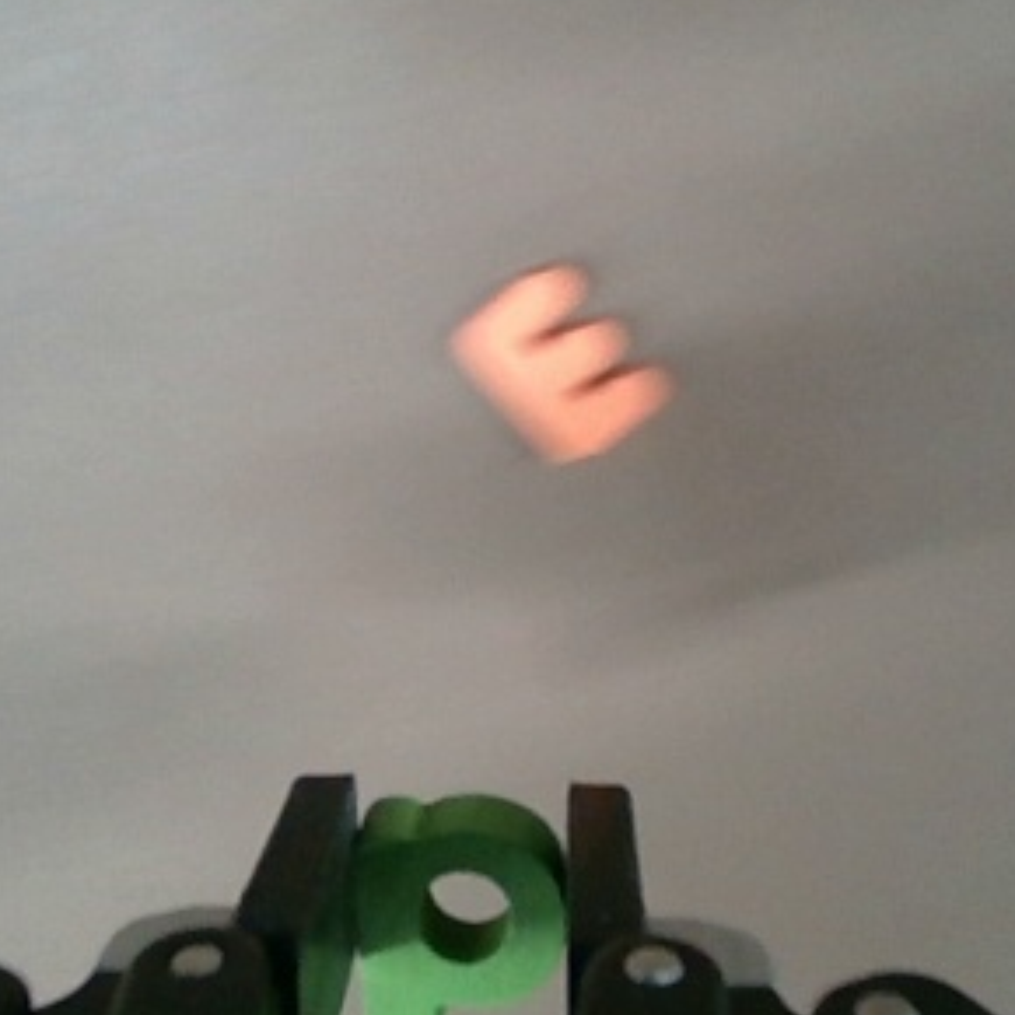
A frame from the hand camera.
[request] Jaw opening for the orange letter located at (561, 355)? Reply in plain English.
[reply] The width across the orange letter located at (561, 355) works out to 2.8cm.
